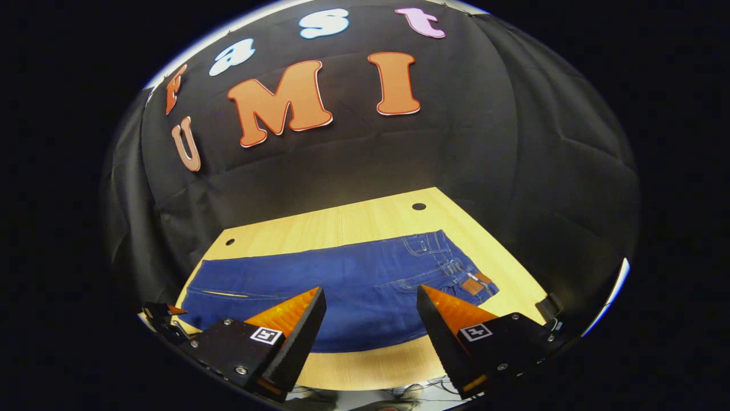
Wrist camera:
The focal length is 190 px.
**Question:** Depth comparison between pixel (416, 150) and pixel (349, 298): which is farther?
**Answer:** Pixel (416, 150).

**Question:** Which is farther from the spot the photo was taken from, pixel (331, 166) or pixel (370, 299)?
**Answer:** Pixel (331, 166).

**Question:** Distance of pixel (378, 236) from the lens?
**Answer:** Roughly 53.5 cm.

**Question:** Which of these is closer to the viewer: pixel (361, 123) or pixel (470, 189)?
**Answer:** Pixel (361, 123).

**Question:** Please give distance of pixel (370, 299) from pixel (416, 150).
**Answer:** Roughly 58.8 cm.

